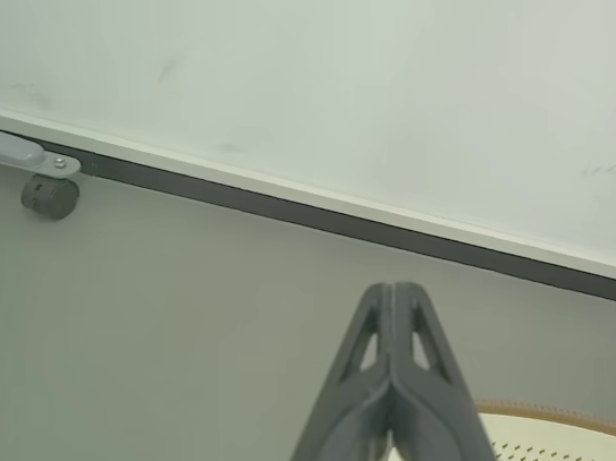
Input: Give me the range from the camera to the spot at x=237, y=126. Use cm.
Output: About 75.4 centimeters from the camera.
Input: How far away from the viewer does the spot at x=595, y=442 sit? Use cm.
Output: 46.7 centimeters or so.
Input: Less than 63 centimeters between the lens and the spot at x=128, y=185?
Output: No
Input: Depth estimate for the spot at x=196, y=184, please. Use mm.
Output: The spot at x=196, y=184 sits about 809 millimeters away.
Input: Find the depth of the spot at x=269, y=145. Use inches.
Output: 29.9 inches, roughly.
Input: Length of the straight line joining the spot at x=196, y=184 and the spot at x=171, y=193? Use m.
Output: roughly 0.045 meters
